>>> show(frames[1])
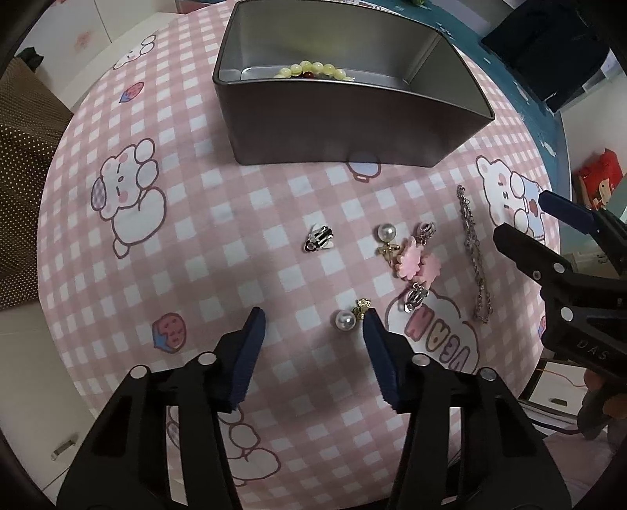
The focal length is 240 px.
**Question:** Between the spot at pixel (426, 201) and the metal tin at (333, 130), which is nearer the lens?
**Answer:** Out of the metal tin at (333, 130) and the spot at pixel (426, 201), closest to the camera is the metal tin at (333, 130).

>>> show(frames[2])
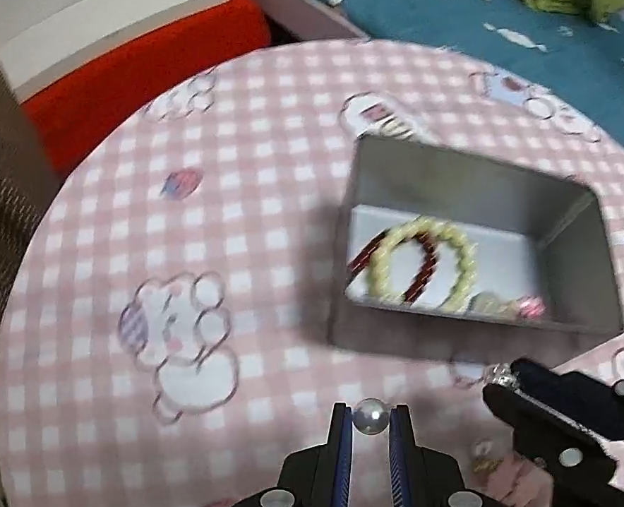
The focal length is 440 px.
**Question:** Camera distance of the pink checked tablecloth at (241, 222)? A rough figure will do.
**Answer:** The pink checked tablecloth at (241, 222) is at a depth of 26 cm.

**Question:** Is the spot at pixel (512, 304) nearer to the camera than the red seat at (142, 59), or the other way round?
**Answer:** Looking at the red seat at (142, 59) and the spot at pixel (512, 304), what sits nearer the lens is the spot at pixel (512, 304).

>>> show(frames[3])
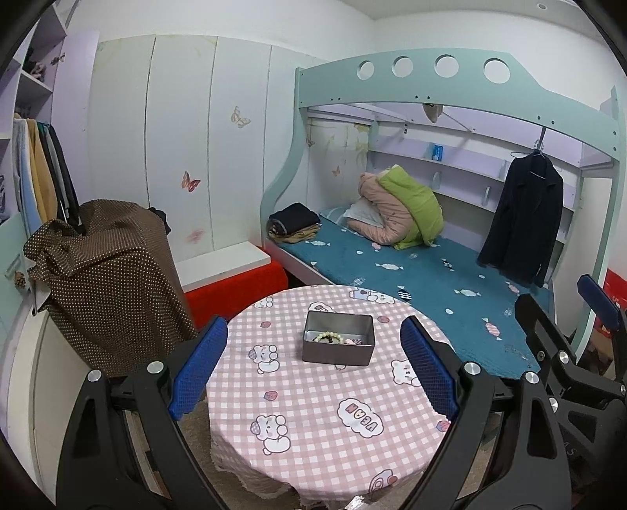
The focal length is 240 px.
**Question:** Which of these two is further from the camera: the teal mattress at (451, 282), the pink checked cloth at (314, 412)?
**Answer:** In terms of distance to the camera, between the teal mattress at (451, 282) and the pink checked cloth at (314, 412) the larger belongs to the teal mattress.

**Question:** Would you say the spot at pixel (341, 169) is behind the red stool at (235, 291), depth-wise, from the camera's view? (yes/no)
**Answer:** Yes.

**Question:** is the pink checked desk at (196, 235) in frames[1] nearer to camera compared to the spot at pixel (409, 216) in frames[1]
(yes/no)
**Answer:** Yes.

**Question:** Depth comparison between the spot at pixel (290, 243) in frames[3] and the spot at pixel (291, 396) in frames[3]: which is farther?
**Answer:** Comparing the spot at pixel (290, 243) in frames[3] with the spot at pixel (291, 396) in frames[3], the object at greater depth is the spot at pixel (290, 243) in frames[3].

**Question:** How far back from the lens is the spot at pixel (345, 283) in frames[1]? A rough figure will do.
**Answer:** The distance between the lens and the spot at pixel (345, 283) in frames[1] is 13 cm.

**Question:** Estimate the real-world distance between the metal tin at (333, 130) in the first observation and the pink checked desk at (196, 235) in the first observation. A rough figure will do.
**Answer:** Measured point to point, the metal tin at (333, 130) in the first observation and the pink checked desk at (196, 235) in the first observation are 9 cm apart.

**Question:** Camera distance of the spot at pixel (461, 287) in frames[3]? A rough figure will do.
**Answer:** In camera coordinates, the spot at pixel (461, 287) in frames[3] has a depth of 118 cm.

